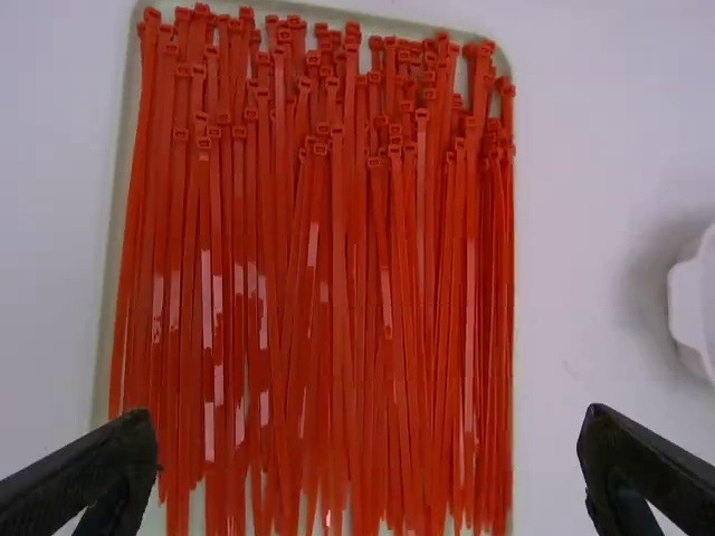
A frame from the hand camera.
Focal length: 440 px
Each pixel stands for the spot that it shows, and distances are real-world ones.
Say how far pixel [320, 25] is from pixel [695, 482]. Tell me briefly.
Straight-line distance, pixel [320, 25] to pixel [695, 482]: 31.9 cm.
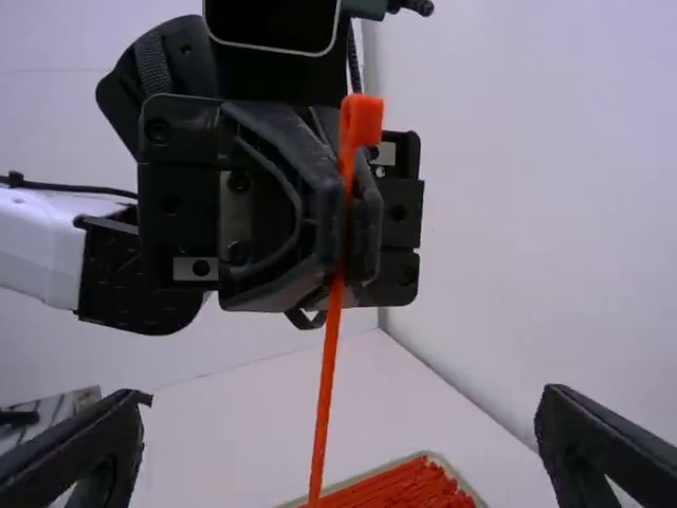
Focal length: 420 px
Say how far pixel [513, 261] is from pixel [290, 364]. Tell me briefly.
Straight-line distance, pixel [513, 261] to pixel [290, 364]: 50.7 cm.
